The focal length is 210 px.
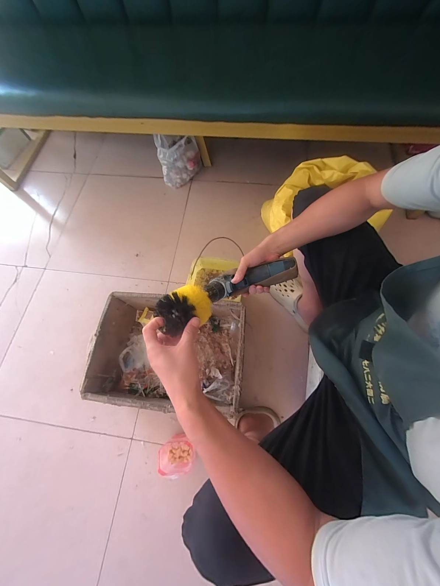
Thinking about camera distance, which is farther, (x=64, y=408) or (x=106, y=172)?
(x=106, y=172)

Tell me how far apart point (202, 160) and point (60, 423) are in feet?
4.13

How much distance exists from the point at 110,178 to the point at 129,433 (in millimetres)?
1206

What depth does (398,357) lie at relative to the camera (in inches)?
10.50

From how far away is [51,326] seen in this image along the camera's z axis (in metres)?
0.89

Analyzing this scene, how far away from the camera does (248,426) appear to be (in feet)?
2.07

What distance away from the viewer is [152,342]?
0.34 meters

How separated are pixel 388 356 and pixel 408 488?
220 mm

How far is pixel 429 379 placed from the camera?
0.22 metres

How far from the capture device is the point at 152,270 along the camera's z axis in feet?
3.10

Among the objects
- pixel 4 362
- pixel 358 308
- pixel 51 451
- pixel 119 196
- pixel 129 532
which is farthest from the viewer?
pixel 119 196

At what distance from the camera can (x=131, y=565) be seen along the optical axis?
613mm

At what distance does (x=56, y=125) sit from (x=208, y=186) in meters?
0.62

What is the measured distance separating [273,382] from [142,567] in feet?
2.09

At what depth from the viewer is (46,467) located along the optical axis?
2.345 ft

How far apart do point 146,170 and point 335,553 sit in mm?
1391

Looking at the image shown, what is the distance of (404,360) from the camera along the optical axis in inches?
10.16

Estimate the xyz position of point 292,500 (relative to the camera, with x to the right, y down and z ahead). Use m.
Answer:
(0.084, 0.241, 0.249)

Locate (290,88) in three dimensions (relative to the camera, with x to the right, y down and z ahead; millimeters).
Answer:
(318, -926, 972)

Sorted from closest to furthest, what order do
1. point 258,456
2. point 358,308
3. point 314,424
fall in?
1. point 258,456
2. point 314,424
3. point 358,308

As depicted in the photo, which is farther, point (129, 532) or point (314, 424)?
point (129, 532)

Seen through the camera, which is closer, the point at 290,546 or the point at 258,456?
the point at 290,546

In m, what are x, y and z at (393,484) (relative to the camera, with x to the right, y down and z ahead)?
(0.265, 0.292, 0.327)
